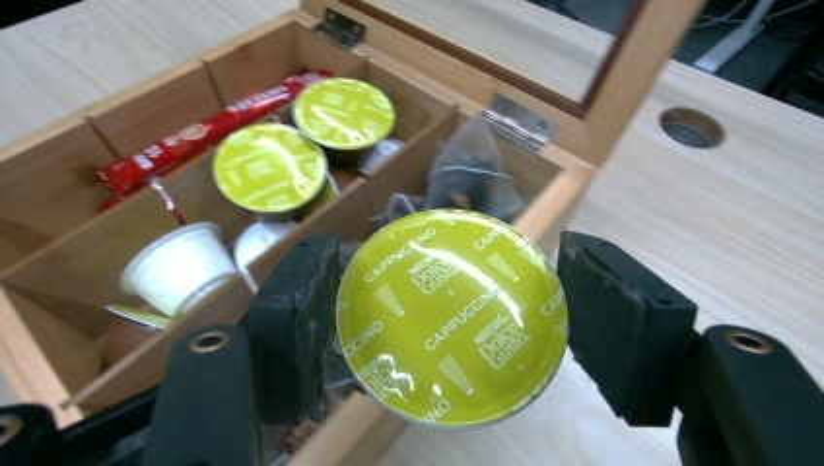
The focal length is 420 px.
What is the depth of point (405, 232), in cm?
9.4
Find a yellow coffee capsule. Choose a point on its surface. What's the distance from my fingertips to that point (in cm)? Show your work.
Where the fingertips would meet: at (444, 257), depth ≈ 11.2 cm
Yellow coffee capsule: at (453, 301), depth ≈ 8.7 cm
Ahead = object depth − fingertip depth = 8.7 − 11.2 = -2.5 cm
Right of the fingertips ≈ 0.0 cm
Down from the fingertips ≈ 0.8 cm
Total distance = √(ahead² + right² + down²) = √((-2.5)² + 0.0² + 0.8²) = 2.6 cm
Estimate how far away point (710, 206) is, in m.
0.290
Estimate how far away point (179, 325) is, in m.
0.157
